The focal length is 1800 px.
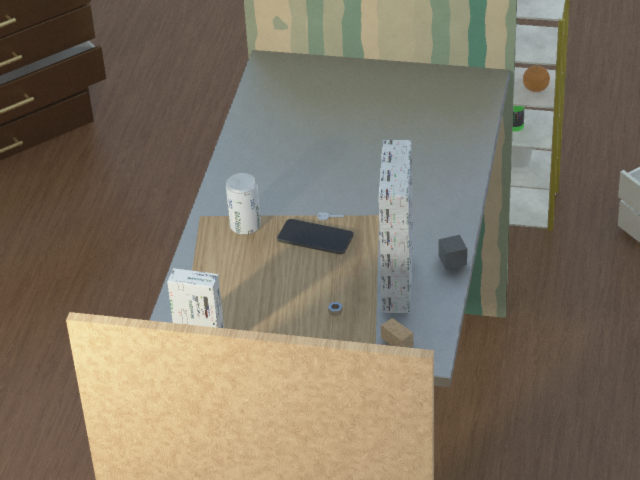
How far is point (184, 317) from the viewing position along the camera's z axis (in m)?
3.509

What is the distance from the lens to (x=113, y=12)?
5921mm

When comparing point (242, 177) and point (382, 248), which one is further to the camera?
point (242, 177)

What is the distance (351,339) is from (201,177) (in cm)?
177.8

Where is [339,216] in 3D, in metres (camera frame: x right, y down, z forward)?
(0.042, -0.050, 3.839)

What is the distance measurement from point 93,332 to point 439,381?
28.61 inches

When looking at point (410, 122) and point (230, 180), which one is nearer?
point (230, 180)

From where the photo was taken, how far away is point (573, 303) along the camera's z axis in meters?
4.776

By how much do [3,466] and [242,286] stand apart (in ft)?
3.496

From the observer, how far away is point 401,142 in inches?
139.09

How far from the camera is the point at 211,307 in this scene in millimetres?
3474

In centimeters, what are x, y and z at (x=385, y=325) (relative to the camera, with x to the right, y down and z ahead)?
(12.9, 16.8, 353.4)

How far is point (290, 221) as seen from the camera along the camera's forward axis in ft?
12.552

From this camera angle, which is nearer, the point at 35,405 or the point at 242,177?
the point at 242,177

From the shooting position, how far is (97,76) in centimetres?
517.0

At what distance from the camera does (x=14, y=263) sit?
4.994m

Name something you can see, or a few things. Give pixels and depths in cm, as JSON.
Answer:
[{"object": "phone", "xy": [315, 236], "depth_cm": 378.6}, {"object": "can", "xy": [243, 203], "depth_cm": 375.0}]

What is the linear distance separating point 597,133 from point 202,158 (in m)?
1.172
